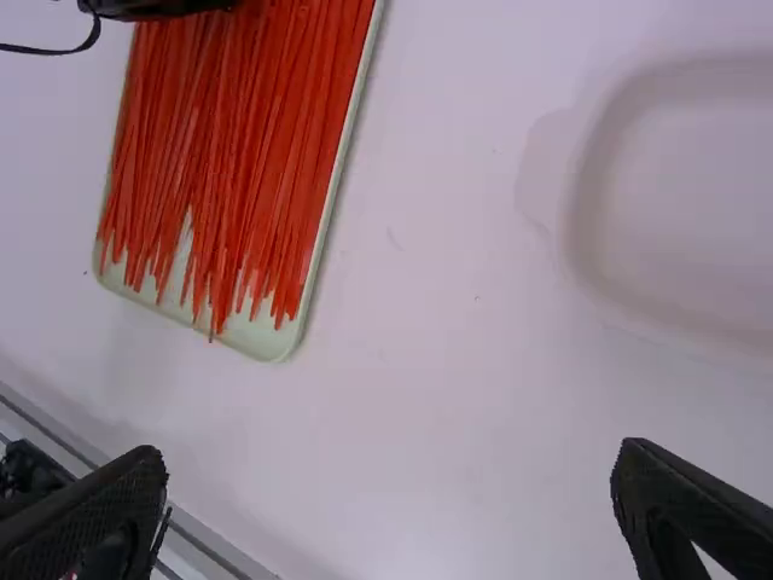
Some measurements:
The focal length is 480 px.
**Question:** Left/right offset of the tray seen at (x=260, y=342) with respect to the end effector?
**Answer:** 106 mm to the left.

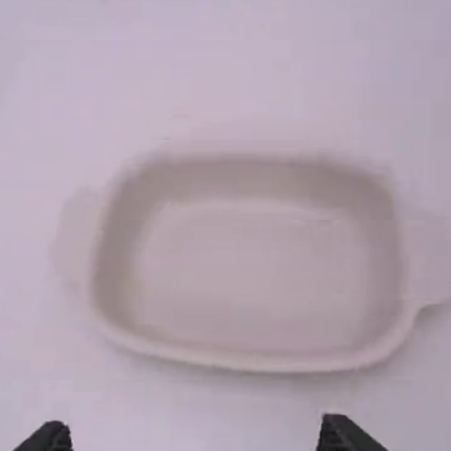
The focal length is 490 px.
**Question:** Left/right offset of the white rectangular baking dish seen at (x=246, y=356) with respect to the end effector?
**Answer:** 28 mm to the right.

